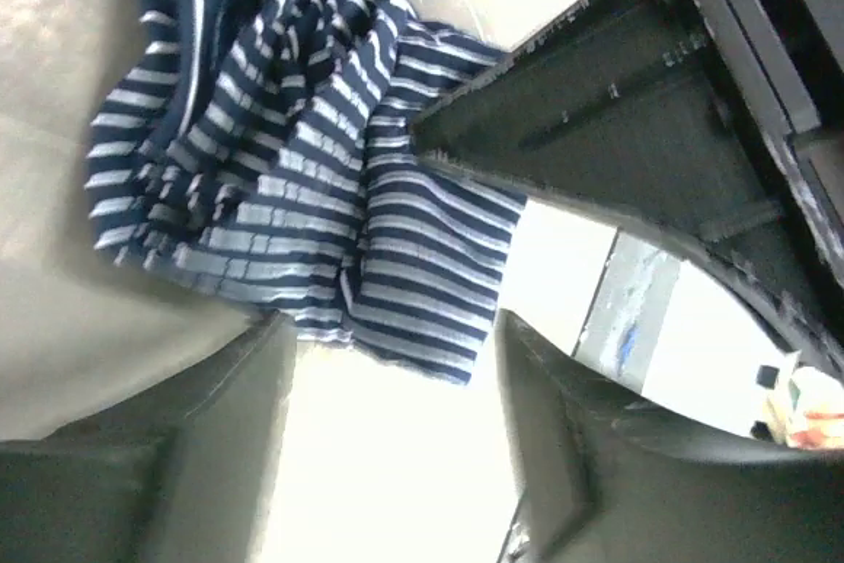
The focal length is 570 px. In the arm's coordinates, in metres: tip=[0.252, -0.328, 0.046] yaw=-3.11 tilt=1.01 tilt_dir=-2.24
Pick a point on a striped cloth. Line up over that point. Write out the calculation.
Striped cloth: pixel (256, 178)
Going straight down, the gripper lands at: (350, 313)
Error right in the image ~ -0.028 m
Error up in the image ~ 0.039 m
Image right, in the arm's axes = (cos(yaw), sin(yaw)) = (cos(-3.11), sin(-3.11)) = (-1.000, -0.032)
Image up, in the arm's axes = (-sin(yaw), cos(yaw)) = (0.032, -1.000)
Move = error right * image right + error up * image up = -0.028 * (-1.000, -0.032) + 0.039 * (0.032, -1.000) = (0.029, -0.038) m
Goal = tip + move = (0.252, -0.328) + (0.029, -0.038) = (0.281, -0.366) m
Length of the move = sqrt(0.029**2 + (-0.038)**2) = 0.048 m
Already lined up (within 0.02 m)? 0.048 >= 0.02, so no
